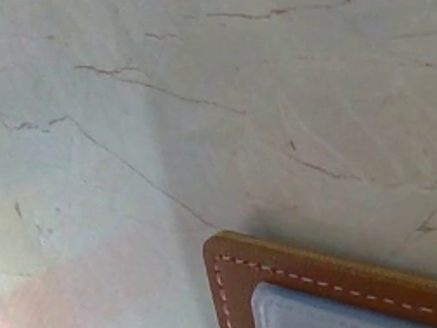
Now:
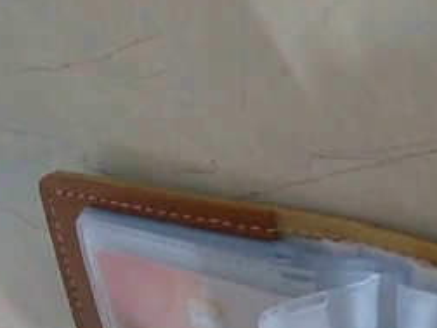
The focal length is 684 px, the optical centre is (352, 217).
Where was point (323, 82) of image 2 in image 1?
out of view
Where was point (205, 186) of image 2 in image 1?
out of view
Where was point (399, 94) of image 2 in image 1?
out of view
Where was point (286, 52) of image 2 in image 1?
out of view
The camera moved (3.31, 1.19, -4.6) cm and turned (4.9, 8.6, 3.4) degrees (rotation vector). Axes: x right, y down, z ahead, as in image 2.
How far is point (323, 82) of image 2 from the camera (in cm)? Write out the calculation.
Match in image 1: out of view, so can't triangulate
Depth ≈ 11.0 cm
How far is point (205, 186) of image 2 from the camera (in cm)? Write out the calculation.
Match in image 1: out of view, so can't triangulate
Depth ≈ 13.2 cm
